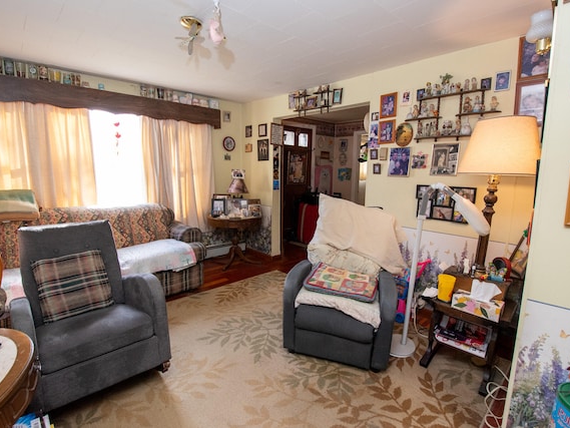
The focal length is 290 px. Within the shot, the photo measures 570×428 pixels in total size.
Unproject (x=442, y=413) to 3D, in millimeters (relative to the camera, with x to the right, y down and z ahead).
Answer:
(887, 1127, 1660)

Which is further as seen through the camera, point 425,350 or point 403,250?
point 403,250

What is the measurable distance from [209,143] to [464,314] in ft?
11.7

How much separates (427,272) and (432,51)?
6.44 ft

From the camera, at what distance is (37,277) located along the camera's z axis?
1695 millimetres

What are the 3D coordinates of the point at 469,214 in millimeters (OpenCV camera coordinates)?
(1146, 0, 1834)

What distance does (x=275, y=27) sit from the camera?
206 centimetres

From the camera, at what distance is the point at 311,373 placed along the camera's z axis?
6.41 ft

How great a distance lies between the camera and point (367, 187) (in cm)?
314

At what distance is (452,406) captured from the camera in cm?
171

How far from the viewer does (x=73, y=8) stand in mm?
1798

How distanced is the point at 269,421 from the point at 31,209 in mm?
2775

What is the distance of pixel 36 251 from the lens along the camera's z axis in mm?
1738

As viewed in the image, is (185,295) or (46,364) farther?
(185,295)

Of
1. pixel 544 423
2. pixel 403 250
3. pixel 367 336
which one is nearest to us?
pixel 544 423

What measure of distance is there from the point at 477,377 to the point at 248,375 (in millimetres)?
1524

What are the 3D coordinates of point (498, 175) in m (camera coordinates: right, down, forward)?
(1.49, -0.27, 2.07)

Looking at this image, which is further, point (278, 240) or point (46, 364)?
point (278, 240)

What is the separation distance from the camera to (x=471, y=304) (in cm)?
184

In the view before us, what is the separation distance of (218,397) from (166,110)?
329 cm

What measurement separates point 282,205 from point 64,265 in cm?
366

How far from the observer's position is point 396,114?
2858 mm

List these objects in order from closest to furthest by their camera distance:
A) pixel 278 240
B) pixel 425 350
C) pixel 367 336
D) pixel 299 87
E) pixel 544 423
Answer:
1. pixel 544 423
2. pixel 367 336
3. pixel 425 350
4. pixel 299 87
5. pixel 278 240
